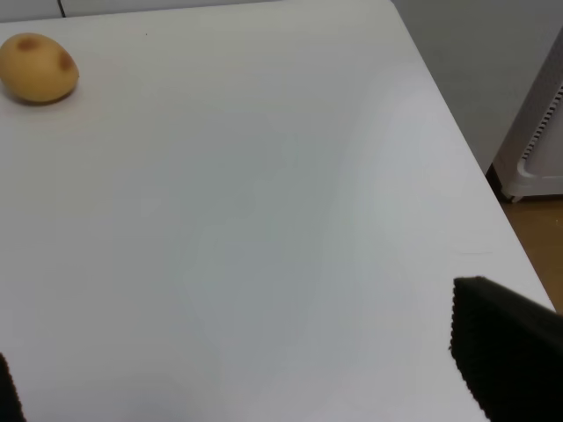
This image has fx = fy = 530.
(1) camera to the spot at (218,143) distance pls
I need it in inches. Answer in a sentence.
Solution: The spot at (218,143) lies at roughly 18.9 inches from the camera.
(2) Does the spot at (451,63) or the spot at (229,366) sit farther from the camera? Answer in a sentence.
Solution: Seen from the camera, of the spot at (451,63) and the spot at (229,366) the further one is the spot at (451,63).
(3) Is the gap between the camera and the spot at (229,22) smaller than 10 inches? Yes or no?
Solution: No
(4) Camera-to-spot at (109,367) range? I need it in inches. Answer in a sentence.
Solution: The distance from the camera to the spot at (109,367) is 13.8 inches.
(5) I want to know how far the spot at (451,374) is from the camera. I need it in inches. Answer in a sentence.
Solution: From the lens, the spot at (451,374) is about 13.5 inches away.
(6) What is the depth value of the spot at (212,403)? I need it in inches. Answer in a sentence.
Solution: The photo places the spot at (212,403) at a depth of 13.2 inches.
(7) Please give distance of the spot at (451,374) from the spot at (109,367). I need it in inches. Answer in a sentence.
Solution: The spot at (451,374) and the spot at (109,367) are 8.7 inches apart.
